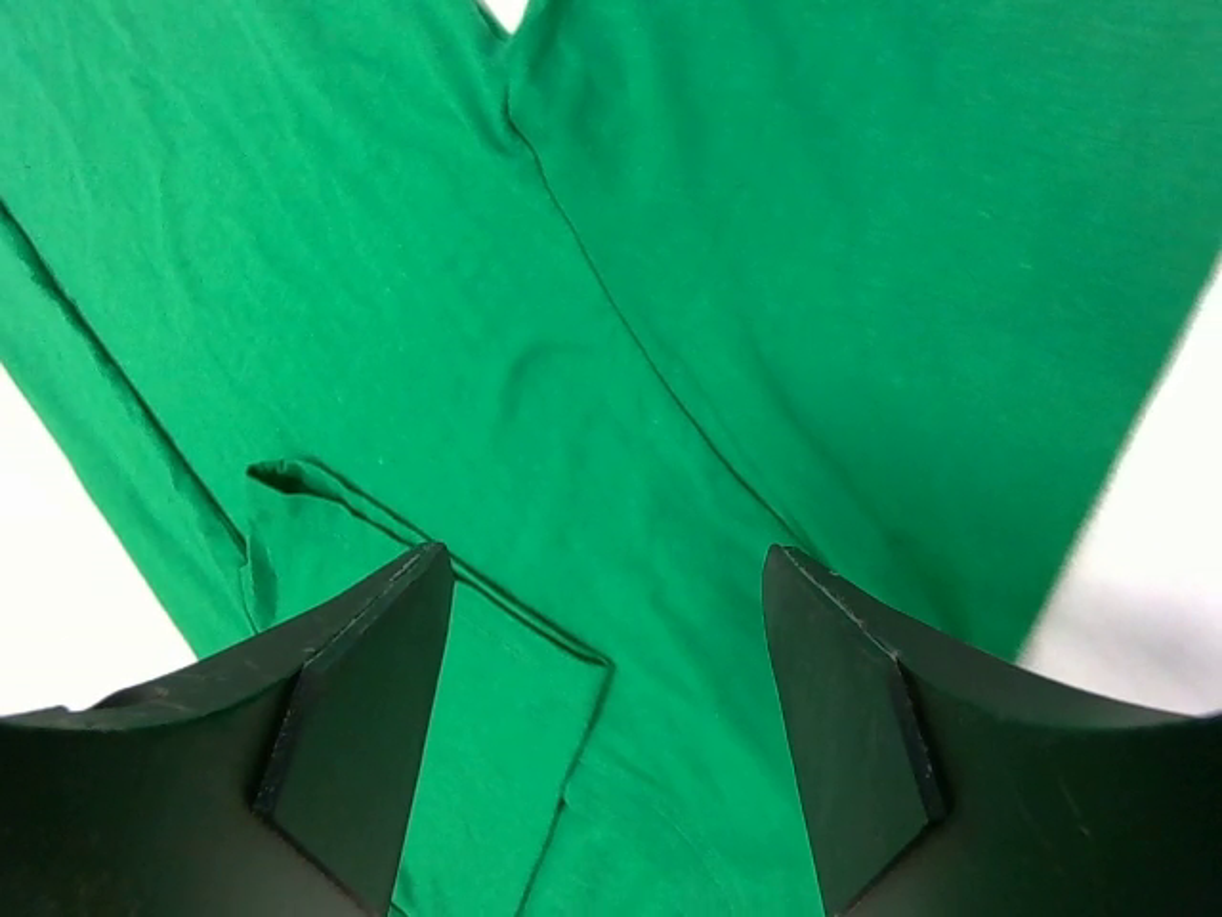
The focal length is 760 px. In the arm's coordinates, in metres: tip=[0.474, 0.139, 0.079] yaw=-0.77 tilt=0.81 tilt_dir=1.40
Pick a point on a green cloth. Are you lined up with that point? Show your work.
Green cloth: at (617, 297)
Spot straight below the gripper: (737, 483)
Gap right in the picture ≈ -0.038 m
Gap up in the picture ≈ 0.051 m
Picture right, in the arm's axes = (cos(yaw), sin(yaw)) = (cos(-0.77), sin(-0.77)) = (0.718, -0.696)
Picture up, in the arm's axes = (-sin(yaw), cos(yaw)) = (0.696, 0.718)
Move = gap right · picture right + gap up · picture up = -0.038 · (0.718, -0.696) + 0.051 · (0.696, 0.718) = (0.008, 0.063) m
Target = tip + move = (0.474, 0.139) + (0.008, 0.063) = (0.482, 0.202) m
Length of the move = √(0.008² + 0.063²) = 0.064 m
Lined up (within 0.02 m)? 0.064 ≥ 0.02, so no
